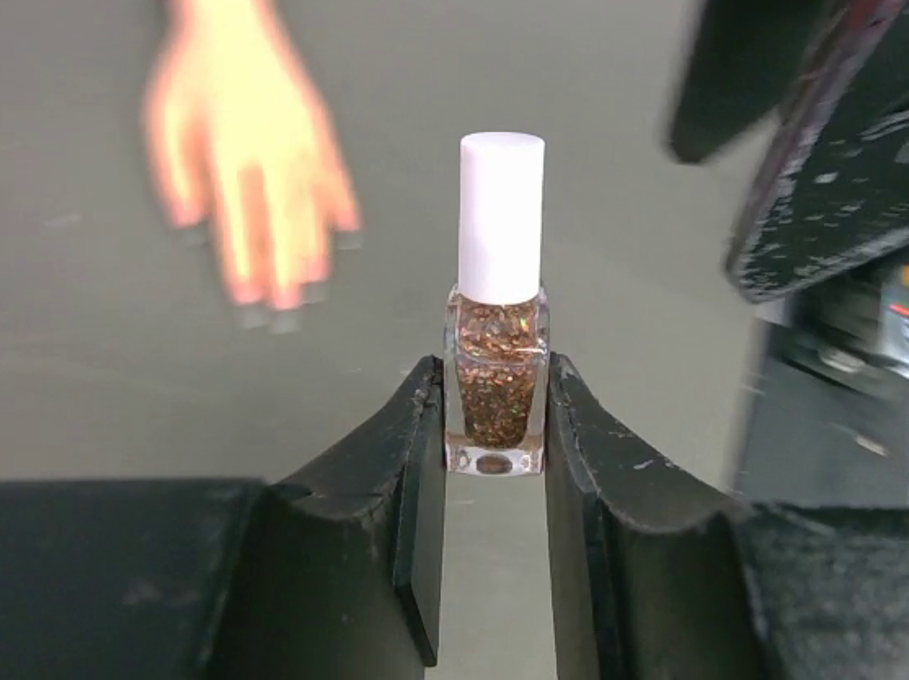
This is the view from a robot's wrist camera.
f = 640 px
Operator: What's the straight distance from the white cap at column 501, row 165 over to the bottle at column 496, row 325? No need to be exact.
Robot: 29 mm
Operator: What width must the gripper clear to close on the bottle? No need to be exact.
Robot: 19 mm
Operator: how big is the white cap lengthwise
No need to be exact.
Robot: 31 mm
